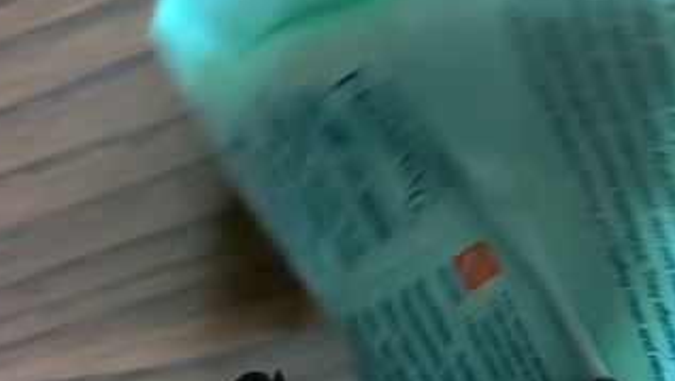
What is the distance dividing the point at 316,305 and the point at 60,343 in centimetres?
4.2

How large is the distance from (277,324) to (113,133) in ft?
0.129

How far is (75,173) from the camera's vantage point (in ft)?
0.374

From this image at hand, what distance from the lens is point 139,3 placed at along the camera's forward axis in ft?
0.352

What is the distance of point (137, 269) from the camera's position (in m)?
0.116

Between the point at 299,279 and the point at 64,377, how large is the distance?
1.66 inches

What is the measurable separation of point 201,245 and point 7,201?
0.101ft

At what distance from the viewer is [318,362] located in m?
0.116

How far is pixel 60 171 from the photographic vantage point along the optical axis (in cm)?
11.4

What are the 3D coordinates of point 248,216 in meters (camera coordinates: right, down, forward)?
(-0.013, 0.004, 0.112)

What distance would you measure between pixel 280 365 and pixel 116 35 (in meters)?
0.058

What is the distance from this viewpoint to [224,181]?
0.112 m

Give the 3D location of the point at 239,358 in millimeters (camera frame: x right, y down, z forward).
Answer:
(-15, 27, 117)

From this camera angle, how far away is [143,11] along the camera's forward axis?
107 millimetres

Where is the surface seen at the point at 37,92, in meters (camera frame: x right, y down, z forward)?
(-0.045, -0.015, 0.112)

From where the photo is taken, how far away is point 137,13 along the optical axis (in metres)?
0.108

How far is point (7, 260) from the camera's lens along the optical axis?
0.118 metres
